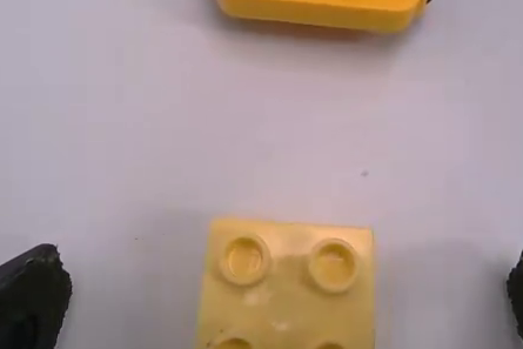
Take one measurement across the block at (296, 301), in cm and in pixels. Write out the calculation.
Physical span ~ 3.1 cm
Opposite edges: (200, 301), (374, 301)
Span in the image = 374 - 200 = 174 px
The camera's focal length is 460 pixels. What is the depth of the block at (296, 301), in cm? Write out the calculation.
Depth = focal length * physical span / span in the image = 460 * 3.1 / 174 = 8.2 cm
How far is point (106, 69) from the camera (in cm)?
12.5
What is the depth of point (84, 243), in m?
0.107
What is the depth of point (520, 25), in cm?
12.8
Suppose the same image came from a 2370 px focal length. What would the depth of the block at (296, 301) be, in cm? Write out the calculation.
Depth = focal length * physical span / span in the image = 2370 * 3.1 / 174 = 42.2 cm
